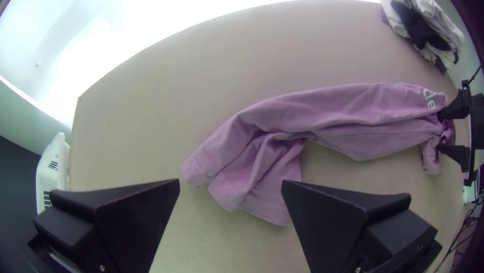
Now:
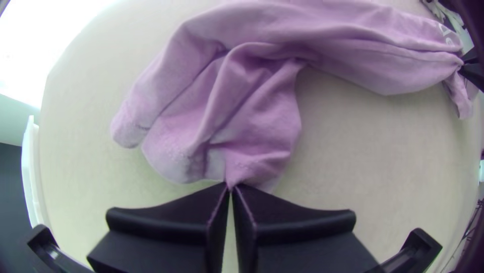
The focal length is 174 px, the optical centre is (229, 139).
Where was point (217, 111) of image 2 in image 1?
[258, 173]
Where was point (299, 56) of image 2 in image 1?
[303, 137]
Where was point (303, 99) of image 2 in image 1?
[303, 163]
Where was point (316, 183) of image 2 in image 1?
hidden
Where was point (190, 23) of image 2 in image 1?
[242, 115]
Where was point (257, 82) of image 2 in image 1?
[279, 155]
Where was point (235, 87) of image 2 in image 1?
[268, 159]
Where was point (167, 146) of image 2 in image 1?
[228, 189]
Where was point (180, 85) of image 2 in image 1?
[235, 153]
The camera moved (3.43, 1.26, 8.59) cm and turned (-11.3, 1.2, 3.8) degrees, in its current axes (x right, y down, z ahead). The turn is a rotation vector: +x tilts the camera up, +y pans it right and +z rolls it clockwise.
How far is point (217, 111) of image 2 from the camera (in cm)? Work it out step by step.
Match in image 1: (258, 173)
Lens distortion: small
With the camera's turn undone = (258, 173) rotated by (11.3, -1.2, -3.8) degrees = (255, 136)
Shift in x = 255 - 217 = 38 px
Pixels from centre = 255 - 229 = 26 px
Depth = (focal length * move right - pixels from centre * move ahead) / shift = (174 * 3.43 - 26 * 8.59) / 38 = (596.82 - 223.34) / 38 = 373.48 / 38 = 9.8 cm
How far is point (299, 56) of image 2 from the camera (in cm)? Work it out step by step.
Match in image 1: (303, 137)
Lens distortion: too large to triangulate
Depth: about 10.8 cm
